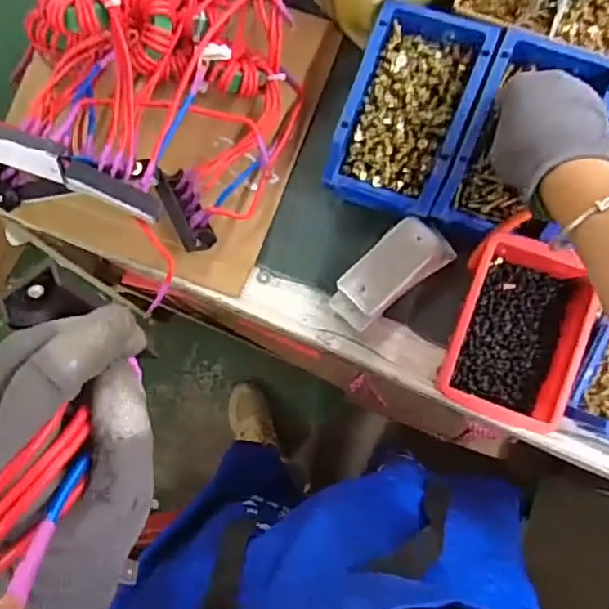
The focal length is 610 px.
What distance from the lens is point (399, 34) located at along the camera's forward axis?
56.7 centimetres

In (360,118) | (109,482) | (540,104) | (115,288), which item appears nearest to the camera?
(109,482)

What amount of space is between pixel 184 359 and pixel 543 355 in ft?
2.98

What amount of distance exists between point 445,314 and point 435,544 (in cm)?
20.4

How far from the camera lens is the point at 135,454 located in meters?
0.23

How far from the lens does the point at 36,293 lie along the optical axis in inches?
9.74

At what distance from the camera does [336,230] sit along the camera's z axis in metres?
0.59

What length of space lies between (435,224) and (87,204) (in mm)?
335

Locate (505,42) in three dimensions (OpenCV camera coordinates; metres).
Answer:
(0.164, -0.216, 0.547)

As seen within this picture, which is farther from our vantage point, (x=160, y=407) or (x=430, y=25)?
(x=160, y=407)

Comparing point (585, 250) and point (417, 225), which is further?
point (417, 225)

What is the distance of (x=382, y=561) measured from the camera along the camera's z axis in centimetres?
39.8

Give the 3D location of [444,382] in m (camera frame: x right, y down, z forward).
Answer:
(0.113, 0.066, 0.519)

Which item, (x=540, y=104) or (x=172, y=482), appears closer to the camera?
(x=540, y=104)

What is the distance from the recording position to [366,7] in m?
0.57

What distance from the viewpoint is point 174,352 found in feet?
4.35

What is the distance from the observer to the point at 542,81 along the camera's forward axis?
0.46 metres

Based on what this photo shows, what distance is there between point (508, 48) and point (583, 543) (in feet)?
2.60

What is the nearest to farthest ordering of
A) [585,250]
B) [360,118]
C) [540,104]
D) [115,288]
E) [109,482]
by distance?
1. [109,482]
2. [585,250]
3. [540,104]
4. [360,118]
5. [115,288]

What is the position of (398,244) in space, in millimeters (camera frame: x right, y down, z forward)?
(80, -52, 556)

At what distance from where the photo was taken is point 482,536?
53.9 cm

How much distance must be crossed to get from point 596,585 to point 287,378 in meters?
0.65

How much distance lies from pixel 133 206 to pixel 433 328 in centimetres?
28.9
